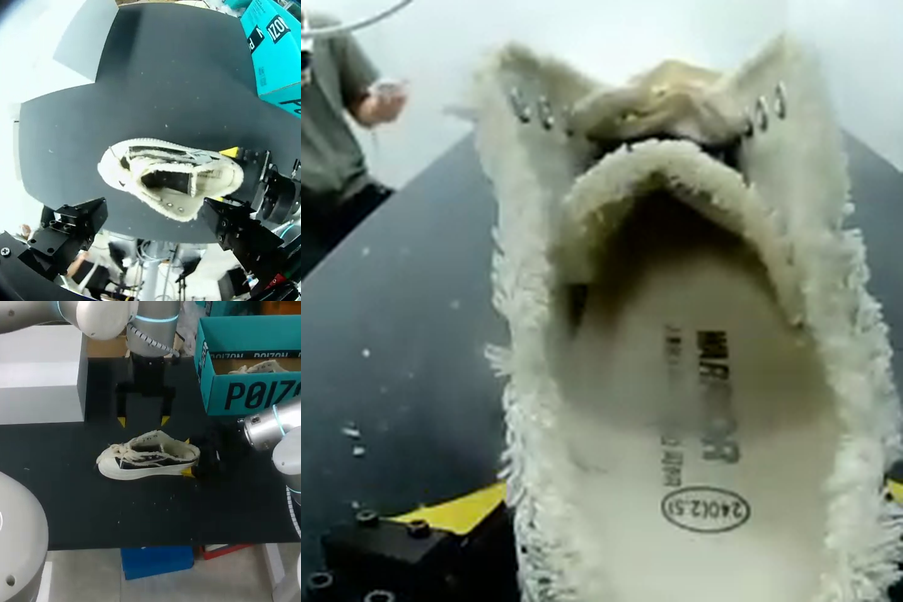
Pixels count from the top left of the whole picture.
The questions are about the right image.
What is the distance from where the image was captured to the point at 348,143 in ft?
3.557

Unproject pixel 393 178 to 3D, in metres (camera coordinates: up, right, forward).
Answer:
(0.450, -0.788, 1.762)

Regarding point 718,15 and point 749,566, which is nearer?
point 749,566

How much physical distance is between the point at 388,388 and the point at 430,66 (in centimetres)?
165.5

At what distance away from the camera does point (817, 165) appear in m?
0.097

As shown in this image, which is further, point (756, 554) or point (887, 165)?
point (887, 165)

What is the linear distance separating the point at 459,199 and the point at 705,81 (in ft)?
0.681

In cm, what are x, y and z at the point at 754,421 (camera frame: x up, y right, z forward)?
(-2.7, 3.3, 10.7)

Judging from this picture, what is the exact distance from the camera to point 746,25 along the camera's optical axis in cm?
133.4

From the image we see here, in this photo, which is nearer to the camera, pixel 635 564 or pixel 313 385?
pixel 635 564

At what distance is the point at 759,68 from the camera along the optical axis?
12.8 centimetres

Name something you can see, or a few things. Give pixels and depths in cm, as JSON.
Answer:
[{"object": "printed insole", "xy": [689, 441], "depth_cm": 10.8}]

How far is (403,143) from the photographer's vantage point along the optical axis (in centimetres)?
168.7

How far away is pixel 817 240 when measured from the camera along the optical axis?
92 millimetres

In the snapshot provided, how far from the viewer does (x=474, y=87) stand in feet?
0.360

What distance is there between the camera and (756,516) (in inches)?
3.50

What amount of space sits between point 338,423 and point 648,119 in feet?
0.497

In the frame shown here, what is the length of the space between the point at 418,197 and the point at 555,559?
0.325 m
